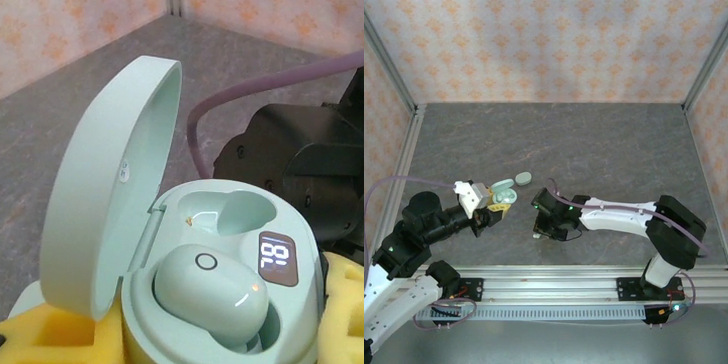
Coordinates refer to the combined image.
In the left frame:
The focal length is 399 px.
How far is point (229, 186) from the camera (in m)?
0.107
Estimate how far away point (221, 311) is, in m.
0.066
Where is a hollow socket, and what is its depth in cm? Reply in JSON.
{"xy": [224, 210], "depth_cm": 10.5}
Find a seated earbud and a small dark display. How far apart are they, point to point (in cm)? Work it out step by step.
Seated earbud: at (209, 284), depth ≈ 6.8 cm
Small dark display: at (278, 259), depth ≈ 8.4 cm
Gap in the image plane ≈ 1.4 cm
Depth gap = 8.4 - 6.8 = 1.6 cm
Distance = sqrt(gap in the image plane^2 + depth gap^2) = sqrt(1.4^2 + 1.6^2) = 2.1 cm
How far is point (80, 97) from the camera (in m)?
0.693
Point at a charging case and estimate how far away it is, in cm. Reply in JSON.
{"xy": [189, 355], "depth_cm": 6.2}
